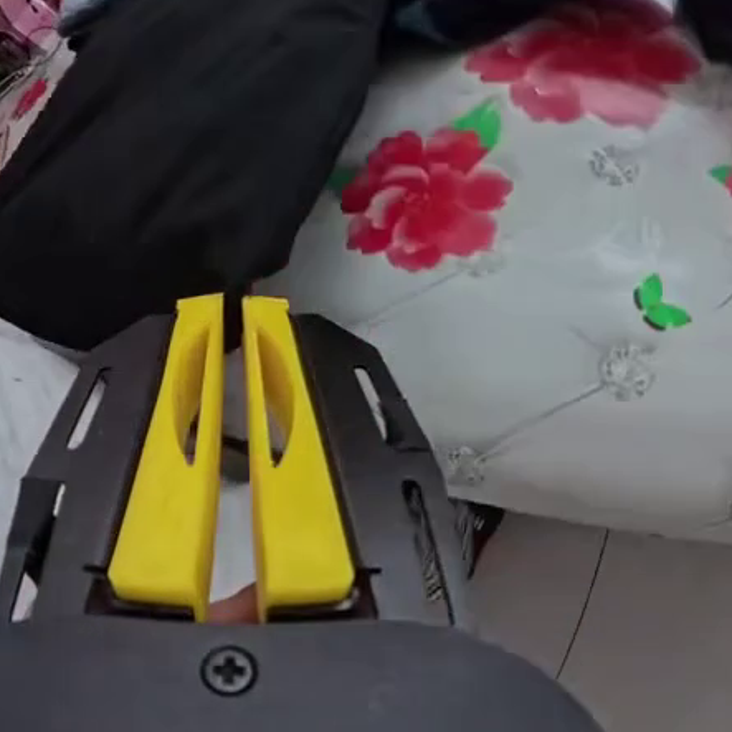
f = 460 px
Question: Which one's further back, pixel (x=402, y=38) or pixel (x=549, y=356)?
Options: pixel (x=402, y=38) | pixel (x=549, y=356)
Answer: pixel (x=402, y=38)

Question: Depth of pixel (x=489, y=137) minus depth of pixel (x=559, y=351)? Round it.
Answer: 7 cm

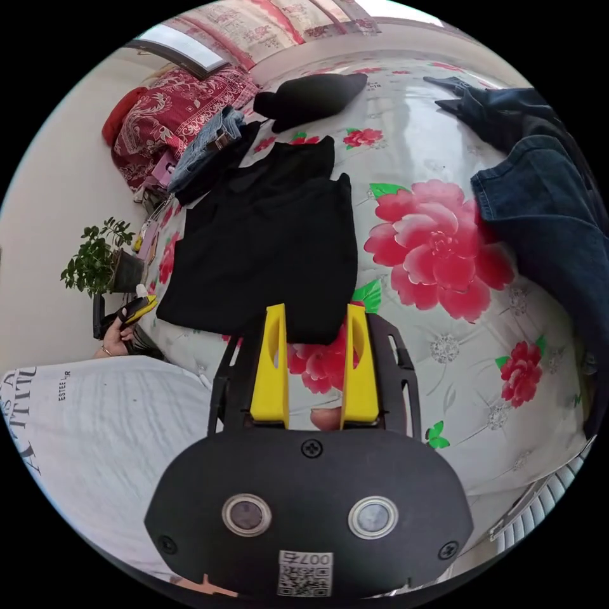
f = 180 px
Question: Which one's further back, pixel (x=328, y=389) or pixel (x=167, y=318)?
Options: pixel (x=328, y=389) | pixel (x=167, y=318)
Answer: pixel (x=167, y=318)

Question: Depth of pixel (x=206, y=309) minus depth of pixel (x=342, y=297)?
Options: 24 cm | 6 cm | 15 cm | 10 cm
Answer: 15 cm

